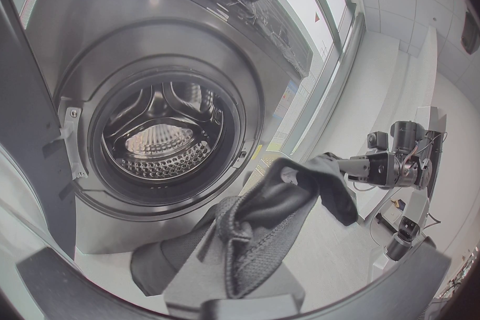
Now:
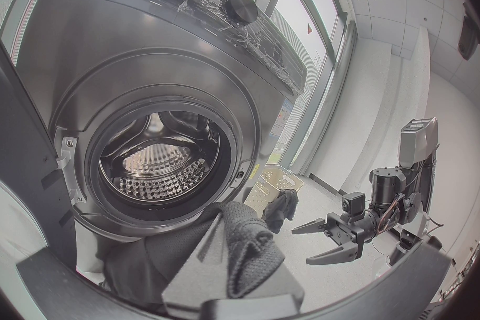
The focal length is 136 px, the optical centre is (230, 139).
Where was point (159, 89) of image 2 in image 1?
[165, 59]
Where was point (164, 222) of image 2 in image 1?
[165, 199]
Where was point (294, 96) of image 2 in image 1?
[299, 77]
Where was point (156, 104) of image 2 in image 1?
[162, 74]
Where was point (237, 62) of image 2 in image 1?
[244, 37]
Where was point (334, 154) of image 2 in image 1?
[336, 145]
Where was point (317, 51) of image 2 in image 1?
[323, 42]
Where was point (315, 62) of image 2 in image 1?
[321, 52]
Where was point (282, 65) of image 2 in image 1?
[289, 44]
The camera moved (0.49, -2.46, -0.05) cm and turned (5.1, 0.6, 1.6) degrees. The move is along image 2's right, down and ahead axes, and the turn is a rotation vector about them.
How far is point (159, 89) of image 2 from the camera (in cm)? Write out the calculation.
Match in image 1: (165, 59)
Lens distortion: too large to triangulate
Depth by eye ≈ 17.6 cm
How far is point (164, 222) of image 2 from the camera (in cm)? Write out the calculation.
Match in image 1: (165, 199)
Lens distortion: too large to triangulate
Depth by eye ≈ 29.6 cm
